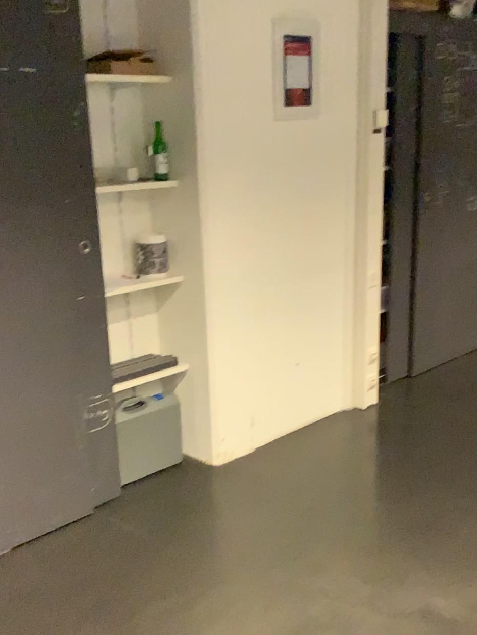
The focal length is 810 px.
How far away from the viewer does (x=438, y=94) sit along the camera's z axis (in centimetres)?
460

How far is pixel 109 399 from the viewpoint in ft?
10.7

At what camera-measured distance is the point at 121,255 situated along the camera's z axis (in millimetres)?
3349

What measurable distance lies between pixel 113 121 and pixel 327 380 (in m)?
1.70

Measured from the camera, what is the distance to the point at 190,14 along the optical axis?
327 cm

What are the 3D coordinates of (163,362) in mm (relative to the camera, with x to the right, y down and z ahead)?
(-332, 198, 3623)

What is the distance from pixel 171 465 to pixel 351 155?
1.73m

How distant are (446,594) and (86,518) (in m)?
1.42

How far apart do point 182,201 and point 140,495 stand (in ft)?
4.13

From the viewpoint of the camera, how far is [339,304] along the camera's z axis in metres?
4.18

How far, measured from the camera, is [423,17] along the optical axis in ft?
14.2

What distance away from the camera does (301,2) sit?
366 centimetres

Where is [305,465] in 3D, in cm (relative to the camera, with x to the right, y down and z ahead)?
(30, 66, 362)

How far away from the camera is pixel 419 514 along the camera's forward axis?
3.12m

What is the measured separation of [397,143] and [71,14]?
2.09m

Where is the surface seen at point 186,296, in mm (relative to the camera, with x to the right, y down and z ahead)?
(-229, -90, 3620)

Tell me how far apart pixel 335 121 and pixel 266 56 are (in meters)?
0.54

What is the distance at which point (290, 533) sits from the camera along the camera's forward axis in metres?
3.02
